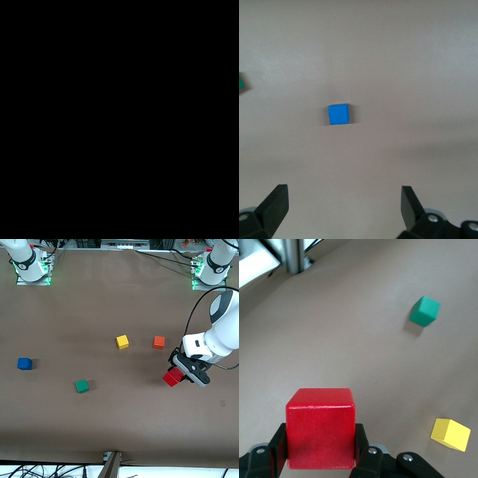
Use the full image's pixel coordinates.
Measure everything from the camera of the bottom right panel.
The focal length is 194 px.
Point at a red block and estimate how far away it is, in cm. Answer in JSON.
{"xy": [320, 428], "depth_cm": 13.9}
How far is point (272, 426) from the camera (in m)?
0.395
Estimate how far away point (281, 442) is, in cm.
13.2
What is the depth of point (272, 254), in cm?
48.2
